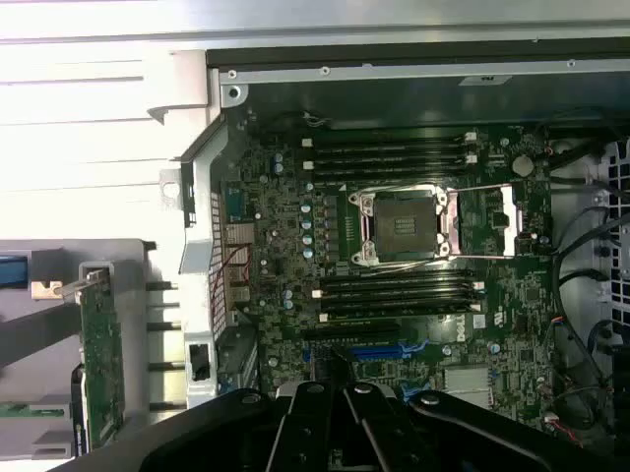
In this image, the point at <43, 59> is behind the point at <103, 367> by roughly 4.8 centimeters.
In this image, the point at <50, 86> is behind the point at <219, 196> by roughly 4.9 centimeters.
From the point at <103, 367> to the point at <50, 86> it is 26.9 centimeters.
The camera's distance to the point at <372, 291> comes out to 36.0 centimeters.
